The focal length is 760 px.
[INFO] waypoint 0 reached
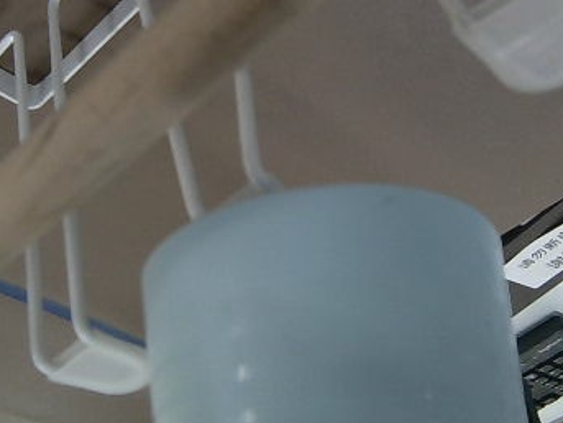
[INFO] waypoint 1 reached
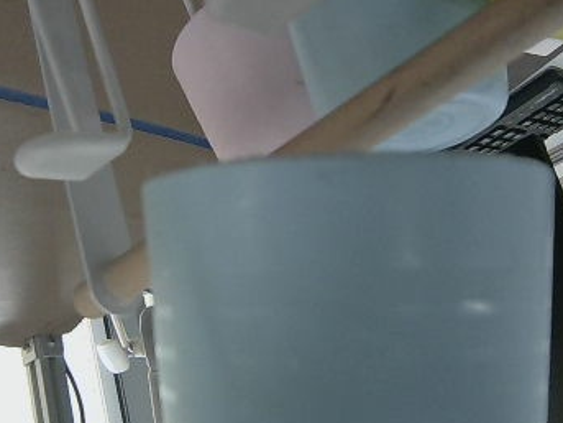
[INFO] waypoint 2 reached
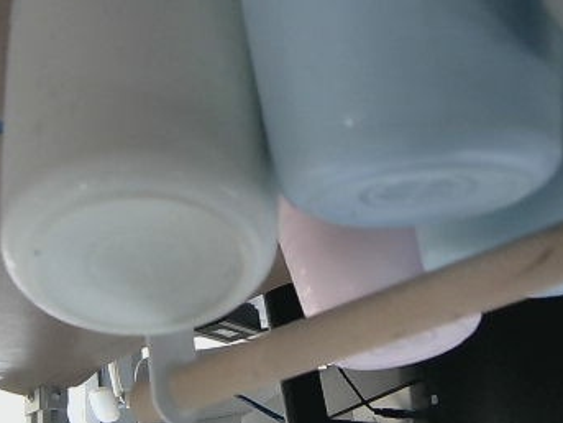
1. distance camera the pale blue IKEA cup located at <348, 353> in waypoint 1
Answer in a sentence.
The range from the camera to the pale blue IKEA cup located at <348, 353> in waypoint 1 is 0.099 m.
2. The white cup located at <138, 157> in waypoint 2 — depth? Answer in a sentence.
From where the picture was taken, the white cup located at <138, 157> in waypoint 2 is about 0.140 m away.
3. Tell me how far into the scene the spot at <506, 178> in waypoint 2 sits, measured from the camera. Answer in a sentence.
The depth of the spot at <506, 178> in waypoint 2 is 0.144 m.
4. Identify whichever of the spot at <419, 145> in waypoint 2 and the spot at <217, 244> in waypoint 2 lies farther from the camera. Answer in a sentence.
Of the spot at <419, 145> in waypoint 2 and the spot at <217, 244> in waypoint 2, the more remote from the camera is the spot at <217, 244> in waypoint 2.
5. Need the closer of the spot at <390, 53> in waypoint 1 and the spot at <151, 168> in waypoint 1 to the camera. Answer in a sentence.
Between the spot at <390, 53> in waypoint 1 and the spot at <151, 168> in waypoint 1, the one closer to the camera is the spot at <390, 53> in waypoint 1.
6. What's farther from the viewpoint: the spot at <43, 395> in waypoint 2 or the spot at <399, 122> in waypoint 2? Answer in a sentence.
Of the spot at <43, 395> in waypoint 2 and the spot at <399, 122> in waypoint 2, the more remote from the camera is the spot at <43, 395> in waypoint 2.
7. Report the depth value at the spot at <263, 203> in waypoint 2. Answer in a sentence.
In camera coordinates, the spot at <263, 203> in waypoint 2 has a depth of 0.152 m.
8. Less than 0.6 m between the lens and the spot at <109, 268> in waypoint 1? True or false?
true
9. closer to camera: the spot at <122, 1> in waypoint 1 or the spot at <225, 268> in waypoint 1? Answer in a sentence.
Between the spot at <122, 1> in waypoint 1 and the spot at <225, 268> in waypoint 1, the one closer to the camera is the spot at <225, 268> in waypoint 1.
